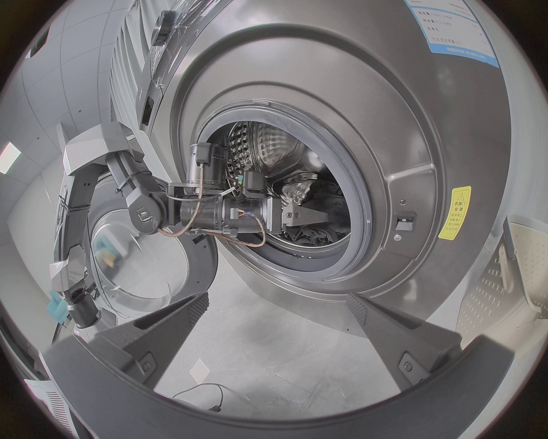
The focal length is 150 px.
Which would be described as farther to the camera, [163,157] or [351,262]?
[163,157]

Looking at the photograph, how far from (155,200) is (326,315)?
46.7cm

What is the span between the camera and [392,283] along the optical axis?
15.9 centimetres

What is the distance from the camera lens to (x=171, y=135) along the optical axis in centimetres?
22.8

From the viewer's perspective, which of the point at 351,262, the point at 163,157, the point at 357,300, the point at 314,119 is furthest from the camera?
the point at 163,157

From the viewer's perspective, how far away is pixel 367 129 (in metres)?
0.090

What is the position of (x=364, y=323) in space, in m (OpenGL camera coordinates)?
(0.056, -0.064, -0.071)

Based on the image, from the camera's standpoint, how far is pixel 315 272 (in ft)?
0.868

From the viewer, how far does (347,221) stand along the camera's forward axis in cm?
30.6

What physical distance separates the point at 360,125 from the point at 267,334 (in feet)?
2.146

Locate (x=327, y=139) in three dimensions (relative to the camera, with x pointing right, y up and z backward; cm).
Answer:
(4.5, 6.7, -11.1)

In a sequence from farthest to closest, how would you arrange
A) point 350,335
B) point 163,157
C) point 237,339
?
1. point 237,339
2. point 350,335
3. point 163,157

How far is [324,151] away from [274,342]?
61.2 centimetres

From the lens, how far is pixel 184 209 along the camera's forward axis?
0.597 feet

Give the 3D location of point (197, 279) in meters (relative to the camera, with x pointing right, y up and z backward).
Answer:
(-0.222, -0.175, -0.384)

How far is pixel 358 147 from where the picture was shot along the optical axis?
0.103m

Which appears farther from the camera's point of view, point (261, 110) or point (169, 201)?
point (169, 201)

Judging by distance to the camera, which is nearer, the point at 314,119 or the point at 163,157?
the point at 314,119

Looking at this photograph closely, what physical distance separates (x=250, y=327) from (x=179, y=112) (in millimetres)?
715

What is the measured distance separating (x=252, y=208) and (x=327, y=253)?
0.184m

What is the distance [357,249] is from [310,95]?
0.553 ft

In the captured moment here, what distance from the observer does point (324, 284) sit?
0.264 meters

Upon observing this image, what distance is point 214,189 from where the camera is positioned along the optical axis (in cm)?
19.7
